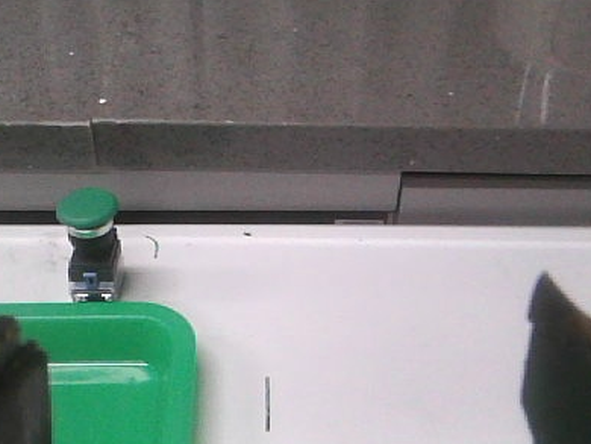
What's the distance to pixel (x=229, y=187) from the camera position? Round it. Tell me briefly.
In camera coordinates, pixel (x=229, y=187) has a depth of 0.57 m.
depth from camera for pixel (x=556, y=417)
Round it. Tell me briefly.
The camera sees pixel (x=556, y=417) at a depth of 0.11 m.
From where this photo was taken, how far away is pixel (x=490, y=228)? Round it. Tell me briefly.
Pixel (x=490, y=228) has a depth from the camera of 0.59 m.
Along the viewing direction, how far away is pixel (x=97, y=302)? Round it. Tell me briefly.
The distance from the camera to pixel (x=97, y=302) is 0.46 m.
